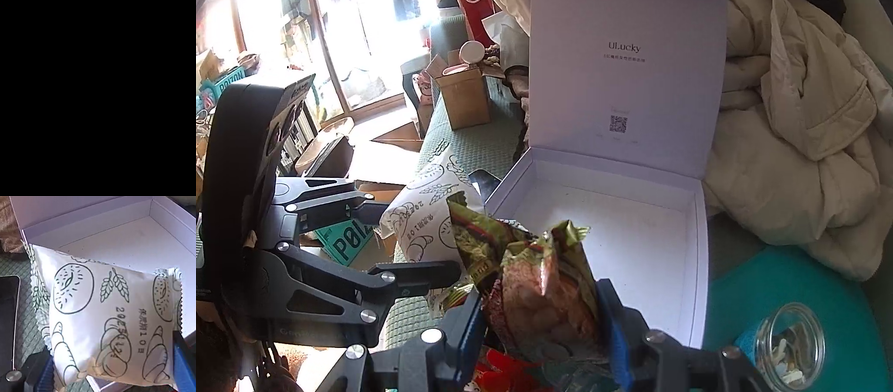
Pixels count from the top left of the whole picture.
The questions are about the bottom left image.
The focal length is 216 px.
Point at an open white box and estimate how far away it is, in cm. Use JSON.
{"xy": [159, 234], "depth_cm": 34.4}
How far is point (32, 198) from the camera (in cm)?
24.6
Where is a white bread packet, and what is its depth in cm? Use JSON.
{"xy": [113, 321], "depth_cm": 9.1}
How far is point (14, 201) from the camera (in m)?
0.24
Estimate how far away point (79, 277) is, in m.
0.10
